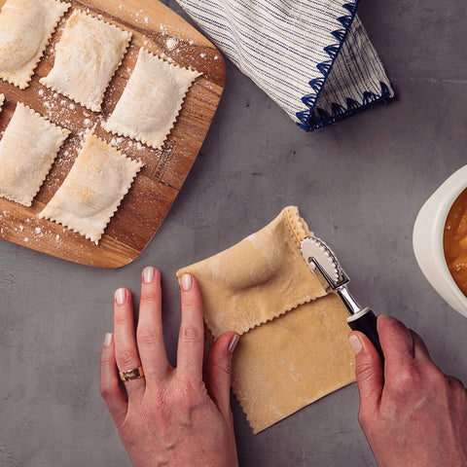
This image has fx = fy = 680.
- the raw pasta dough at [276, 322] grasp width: 10.8cm
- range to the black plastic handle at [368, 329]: 49.2cm
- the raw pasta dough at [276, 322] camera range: 55.3cm
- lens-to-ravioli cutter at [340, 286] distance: 50.5cm
